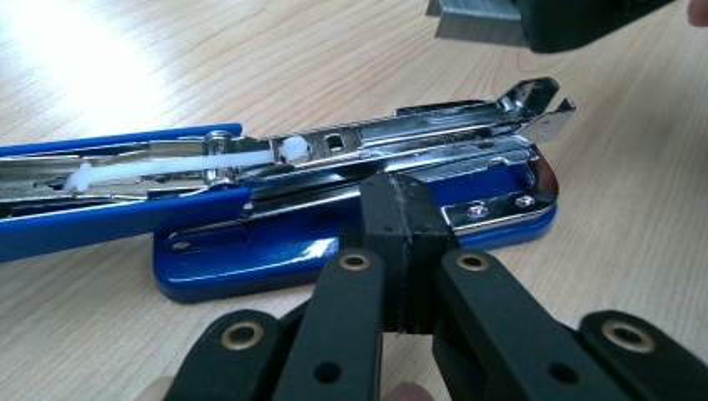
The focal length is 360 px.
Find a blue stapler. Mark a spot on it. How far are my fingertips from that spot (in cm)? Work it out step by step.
Where the fingertips would meet: at (385, 224), depth ≈ 11.4 cm
Blue stapler: at (244, 201), depth ≈ 9.3 cm
Ahead = object depth − fingertip depth = 9.3 − 11.4 = -2.1 cm
Right of the fingertips ≈ -3.8 cm
Down from the fingertips ≈ -0.7 cm
Straight-line distance = √(ahead² + right² + down²) = √((-2.1)² + (-3.8)² + (-0.7)²) = 4.4 cm
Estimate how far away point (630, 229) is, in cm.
13.5
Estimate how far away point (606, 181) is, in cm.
14.7
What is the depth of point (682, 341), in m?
0.11
